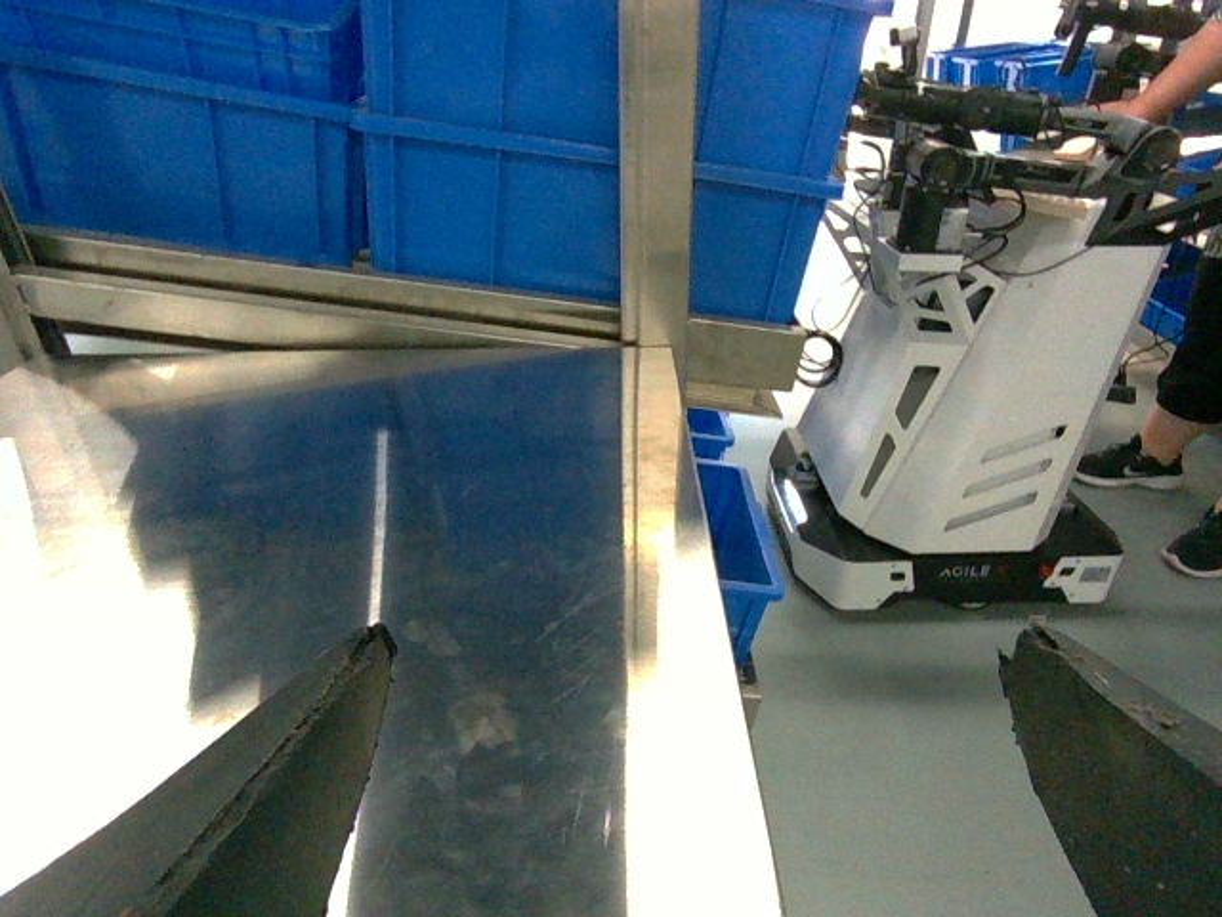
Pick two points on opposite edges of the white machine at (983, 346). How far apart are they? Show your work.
Physical span ≈ 90.6 cm
Opposite edges: (926, 596), (1040, 97)
Apparent span = √((1040 - 926)² + (596 - 97)²) = 512 px
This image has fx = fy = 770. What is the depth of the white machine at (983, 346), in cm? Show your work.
Distance from the camera = focal length × physical span / apparent span = 770 × 90.6 / 512 = 136.3 cm
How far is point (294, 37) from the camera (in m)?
0.721
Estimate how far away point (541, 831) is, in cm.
30.1
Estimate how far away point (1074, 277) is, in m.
1.286
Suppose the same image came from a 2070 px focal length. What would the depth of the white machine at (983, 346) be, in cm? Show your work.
Distance from the camera = focal length × physical span / apparent span = 2070 × 90.6 / 512 = 366.3 cm
